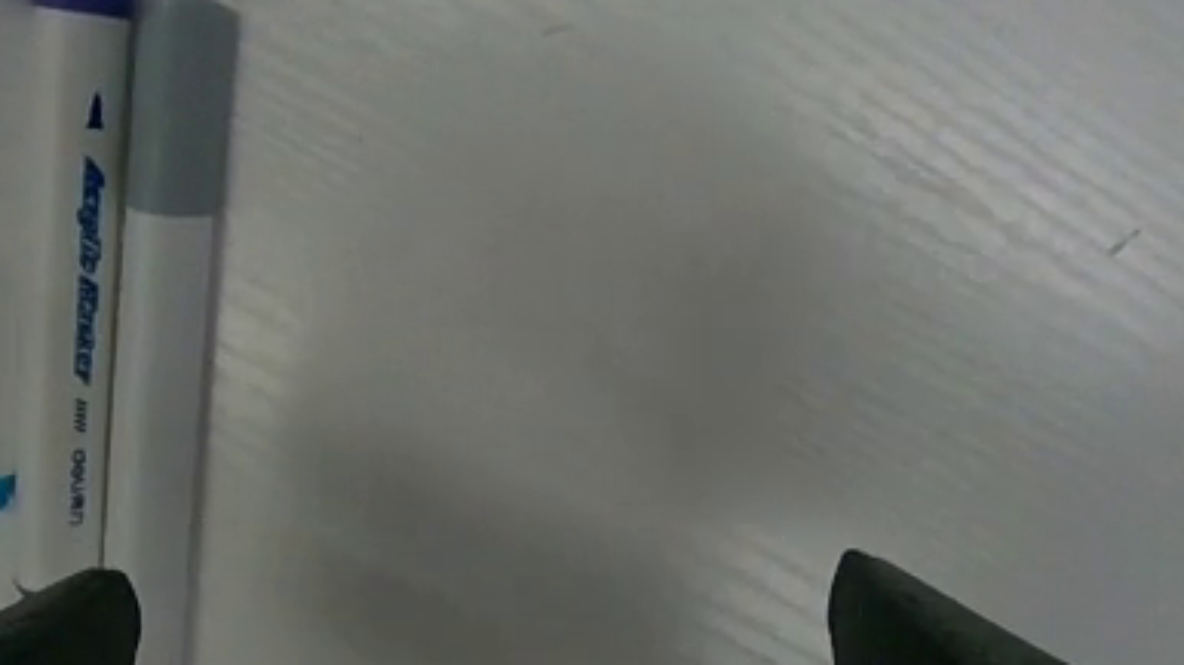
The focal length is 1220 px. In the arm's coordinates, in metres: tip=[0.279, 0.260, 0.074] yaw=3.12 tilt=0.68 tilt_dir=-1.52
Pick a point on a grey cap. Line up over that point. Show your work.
Grey cap: at (179, 75)
Spot straight below the gripper: (506, 501)
Offset right in the picture ≈ -0.045 m
Offset up in the picture ≈ 0.066 m
Picture right, in the arm's axes = (cos(yaw), sin(yaw)) = (cos(3.12), sin(3.12)) = (-1.000, 0.022)
Picture up, in the arm's axes = (-sin(yaw), cos(yaw)) = (-0.022, -1.000)
Move = offset right × picture right + offset up × picture up = -0.045 × (-1.000, 0.022) + 0.066 × (-0.022, -1.000) = (0.044, -0.067) m
Target = tip + move = (0.279, 0.260) + (0.044, -0.067) = (0.323, 0.193) m
Length of the move = √(0.044² + (-0.067)²) = 0.080 m
Lined up to begin with (within 0.02 m)? 0.080 ≥ 0.02, so no
